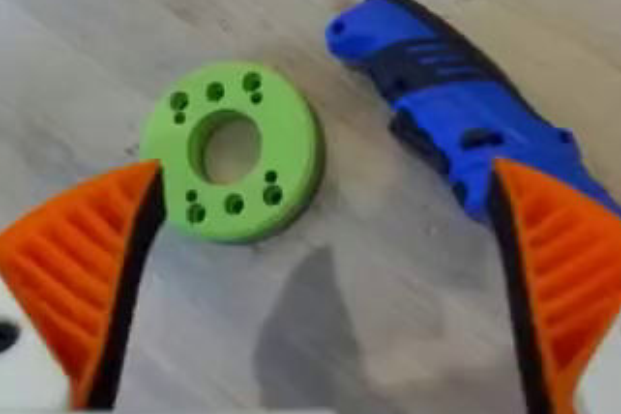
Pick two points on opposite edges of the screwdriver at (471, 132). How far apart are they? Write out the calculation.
Real span ≈ 4.6 cm
Edge pixels: (433, 167), (518, 91)
Span in pixels = √((518 - 433)² + (167 - 91)²) = 114 px
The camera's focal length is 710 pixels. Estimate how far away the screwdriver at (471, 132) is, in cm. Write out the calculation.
Depth = focal length · real span / span in pixels = 710 · 4.6 / 114 = 28.6 cm
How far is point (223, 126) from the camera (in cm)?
34.7
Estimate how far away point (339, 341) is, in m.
0.32
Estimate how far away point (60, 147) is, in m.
0.37
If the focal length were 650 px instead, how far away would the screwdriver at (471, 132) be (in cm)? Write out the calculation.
Depth = focal length · real span / span in pixels = 650 · 4.6 / 114 = 26.2 cm
